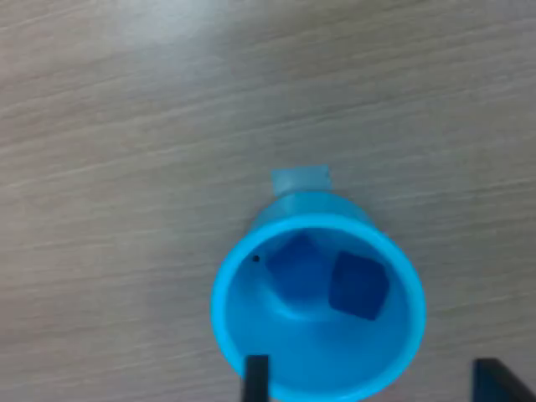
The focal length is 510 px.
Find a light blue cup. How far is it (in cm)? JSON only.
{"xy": [272, 309], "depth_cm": 30.9}
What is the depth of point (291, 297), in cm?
31.0
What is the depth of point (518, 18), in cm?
26.5
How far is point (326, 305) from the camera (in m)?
0.309
